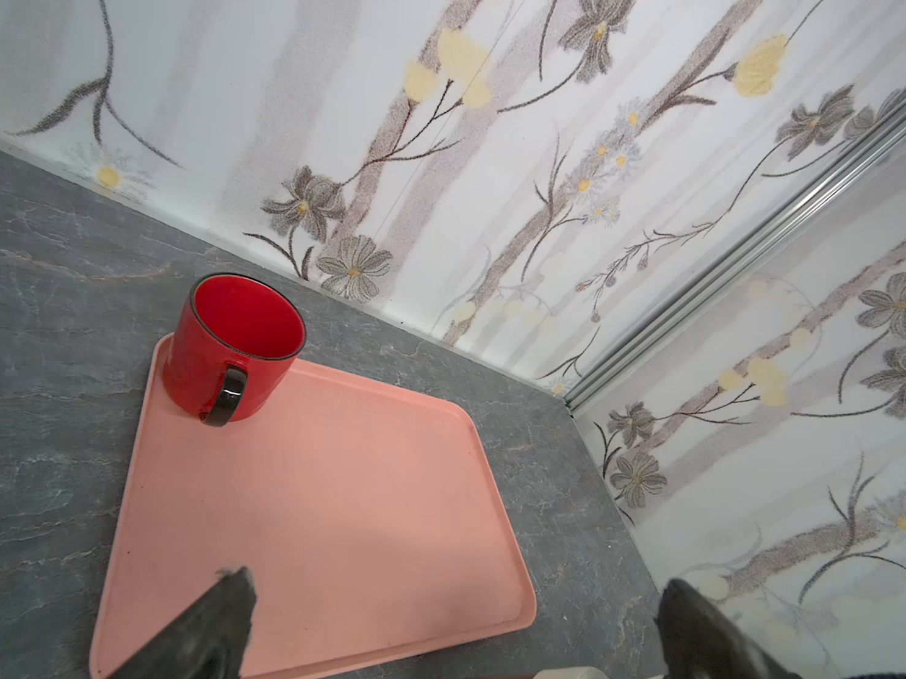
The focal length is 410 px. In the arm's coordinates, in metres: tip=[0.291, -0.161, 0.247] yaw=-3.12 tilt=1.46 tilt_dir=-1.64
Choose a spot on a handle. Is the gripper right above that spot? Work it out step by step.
Handle: pixel (215, 418)
Spot straight below the gripper: below the image
Gap right in the image ≈ -0.065 m
Gap up in the image ≈ 0.167 m
Image right, in the arm's axes = (cos(yaw), sin(yaw)) = (cos(-3.12), sin(-3.12)) = (-1.000, -0.022)
Image up, in the arm's axes = (-sin(yaw), cos(yaw)) = (0.022, -1.000)
Move = gap right × image right + gap up × image up = -0.065 × (-1.000, -0.022) + 0.167 × (0.022, -1.000) = (0.069, -0.166) m
Goal = tip + move = (0.291, -0.161) + (0.069, -0.166) = (0.360, -0.327) m
Distance to move = √(0.069² + (-0.166)²) = 0.180 m
Lined up (within 0.02 m)? 0.180 ≥ 0.02, so no
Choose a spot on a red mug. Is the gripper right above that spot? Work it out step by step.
Red mug: pixel (235, 326)
Spot straight below the gripper: below the image
Gap right in the image ≈ -0.092 m
Gap up in the image ≈ 0.268 m
Image right, in the arm's axes = (cos(yaw), sin(yaw)) = (cos(-3.12), sin(-3.12)) = (-1.000, -0.022)
Image up, in the arm's axes = (-sin(yaw), cos(yaw)) = (0.022, -1.000)
Move = gap right × image right + gap up × image up = -0.092 × (-1.000, -0.022) + 0.268 × (0.022, -1.000) = (0.098, -0.266) m
Goal = tip + move = (0.291, -0.161) + (0.098, -0.266) = (0.389, -0.427) m
Distance to move = √(0.098² + (-0.266)²) = 0.283 m
Lined up (within 0.02 m)? 0.283 ≥ 0.02, so no
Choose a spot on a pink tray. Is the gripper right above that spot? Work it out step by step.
Pink tray: pixel (340, 492)
Spot straight below the gripper: below the image
Gap right in the image ≈ 0.057 m
Gap up in the image ≈ 0.199 m
Image right, in the arm's axes = (cos(yaw), sin(yaw)) = (cos(-3.12), sin(-3.12)) = (-1.000, -0.022)
Image up, in the arm's axes = (-sin(yaw), cos(yaw)) = (0.022, -1.000)
Move = gap right × image right + gap up × image up = 0.057 × (-1.000, -0.022) + 0.199 × (0.022, -1.000) = (-0.053, -0.200) m
Goal = tip + move = (0.291, -0.161) + (-0.053, -0.200) = (0.238, -0.361) m
Distance to move = √((-0.053)² + (-0.200)²) = 0.207 m
Lined up (within 0.02 m)? 0.207 ≥ 0.02, so no
